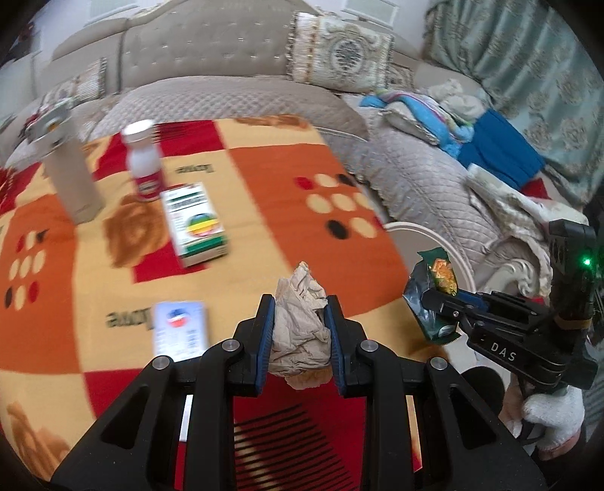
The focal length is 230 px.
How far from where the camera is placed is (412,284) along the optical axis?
18.0cm

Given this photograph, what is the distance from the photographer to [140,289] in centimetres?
20.1

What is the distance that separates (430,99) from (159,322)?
4.844ft

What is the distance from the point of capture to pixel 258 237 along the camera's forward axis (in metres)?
0.27

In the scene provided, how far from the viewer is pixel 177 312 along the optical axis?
0.18m

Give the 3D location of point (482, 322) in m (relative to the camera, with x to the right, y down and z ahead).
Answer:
(0.124, 0.052, 0.115)

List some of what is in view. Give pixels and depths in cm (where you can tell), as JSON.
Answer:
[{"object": "green-striped medicine box", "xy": [196, 223], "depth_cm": 23.2}, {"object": "blue-white medicine box", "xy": [181, 328], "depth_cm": 17.3}, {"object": "beige thermos", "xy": [71, 177]}, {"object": "white pill bottle", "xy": [145, 166], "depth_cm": 23.5}, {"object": "wrapper", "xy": [417, 297], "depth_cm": 17.5}, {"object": "crumpled brown paper wad", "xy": [298, 325], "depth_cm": 10.4}]

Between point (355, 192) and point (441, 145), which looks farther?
point (441, 145)

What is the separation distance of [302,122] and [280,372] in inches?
21.16

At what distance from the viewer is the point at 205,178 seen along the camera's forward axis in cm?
31.8

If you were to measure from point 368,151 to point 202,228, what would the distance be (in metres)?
1.11

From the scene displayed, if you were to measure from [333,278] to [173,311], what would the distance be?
0.17 metres

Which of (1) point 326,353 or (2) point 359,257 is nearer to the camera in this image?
(1) point 326,353

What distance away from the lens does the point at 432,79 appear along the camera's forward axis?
1.26m

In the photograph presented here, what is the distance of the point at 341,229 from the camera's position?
306mm

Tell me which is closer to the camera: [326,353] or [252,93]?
[326,353]

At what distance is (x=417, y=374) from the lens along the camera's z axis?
2.56 inches

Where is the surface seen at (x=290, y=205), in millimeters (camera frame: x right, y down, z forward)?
(-12, -57, 315)
